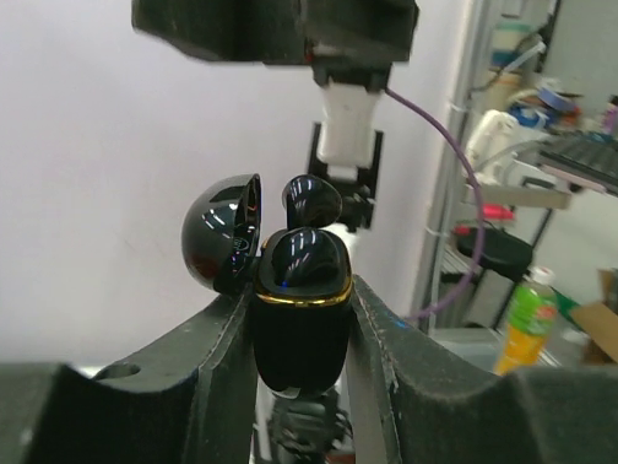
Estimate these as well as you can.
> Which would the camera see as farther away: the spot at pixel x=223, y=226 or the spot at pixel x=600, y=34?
The spot at pixel x=600, y=34
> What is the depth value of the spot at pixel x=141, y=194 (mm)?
724 mm
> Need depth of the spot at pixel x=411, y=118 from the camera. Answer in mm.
761 mm
